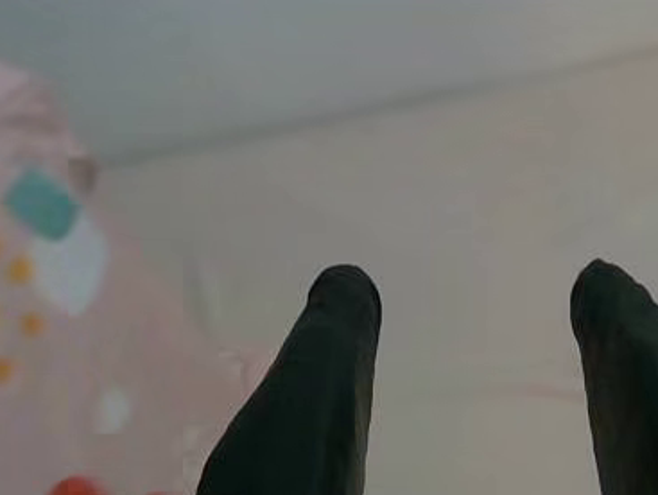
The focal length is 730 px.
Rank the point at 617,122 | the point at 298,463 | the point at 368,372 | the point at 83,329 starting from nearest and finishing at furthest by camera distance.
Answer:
the point at 298,463, the point at 368,372, the point at 83,329, the point at 617,122

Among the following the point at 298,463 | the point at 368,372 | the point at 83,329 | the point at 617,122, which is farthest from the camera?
the point at 617,122

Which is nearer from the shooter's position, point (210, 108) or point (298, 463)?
point (298, 463)

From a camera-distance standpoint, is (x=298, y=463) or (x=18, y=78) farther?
(x=18, y=78)

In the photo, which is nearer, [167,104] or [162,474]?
[162,474]

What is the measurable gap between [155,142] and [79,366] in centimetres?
53.4

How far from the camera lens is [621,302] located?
91mm

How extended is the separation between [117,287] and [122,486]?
0.377 ft

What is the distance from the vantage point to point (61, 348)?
1.399ft

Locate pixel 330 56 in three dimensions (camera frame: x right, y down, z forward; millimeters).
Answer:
(3, -236, 915)

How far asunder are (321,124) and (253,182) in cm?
13.5

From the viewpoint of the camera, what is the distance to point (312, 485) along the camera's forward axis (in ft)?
0.221

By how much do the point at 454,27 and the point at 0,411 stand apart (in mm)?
729

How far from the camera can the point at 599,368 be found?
3.53 inches

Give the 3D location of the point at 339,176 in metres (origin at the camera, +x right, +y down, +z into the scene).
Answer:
(0.015, -0.082, 0.868)

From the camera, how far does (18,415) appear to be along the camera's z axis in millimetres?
390

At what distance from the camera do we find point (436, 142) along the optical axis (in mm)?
895

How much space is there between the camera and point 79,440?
16.63 inches

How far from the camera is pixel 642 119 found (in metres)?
0.895

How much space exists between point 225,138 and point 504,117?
1.158 ft

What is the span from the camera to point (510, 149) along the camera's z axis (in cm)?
86.9

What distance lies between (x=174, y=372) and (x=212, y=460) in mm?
448

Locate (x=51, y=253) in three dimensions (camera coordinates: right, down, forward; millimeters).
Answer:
(-154, 3, 442)
